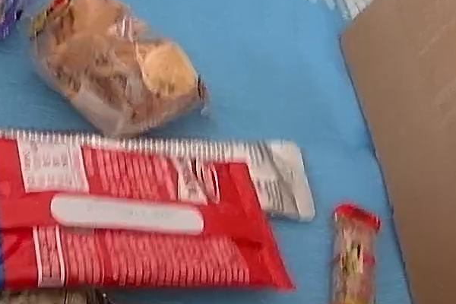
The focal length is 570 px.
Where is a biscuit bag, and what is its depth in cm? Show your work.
Location: (131, 80)
Edges: (49, 5), (173, 119)
Size in the image = √((173 − 49)² + (119 − 5)²) = 168 px
Real size ≈ 6.7 cm
Depth = focal length × real size / size in the image = 570 × 6.7 / 168 = 22.7 cm
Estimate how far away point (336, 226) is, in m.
0.265
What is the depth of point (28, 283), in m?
0.164
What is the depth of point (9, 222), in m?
0.170
